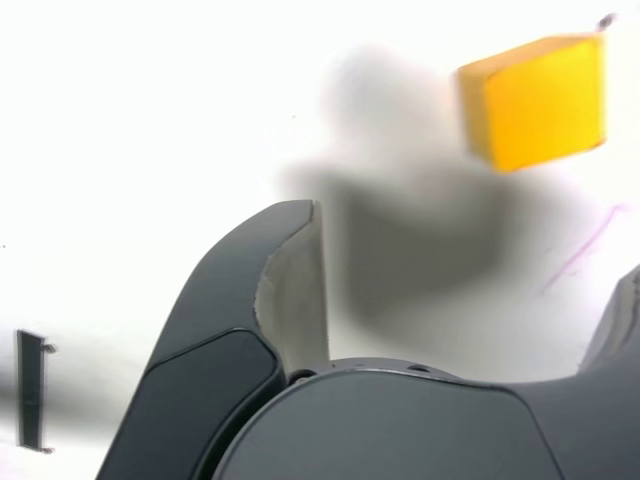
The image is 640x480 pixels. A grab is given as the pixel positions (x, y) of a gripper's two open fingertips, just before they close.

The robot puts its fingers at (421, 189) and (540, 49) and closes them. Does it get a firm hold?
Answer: No

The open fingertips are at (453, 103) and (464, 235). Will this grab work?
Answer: No

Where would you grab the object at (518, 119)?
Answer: [[509, 16], [519, 171]]

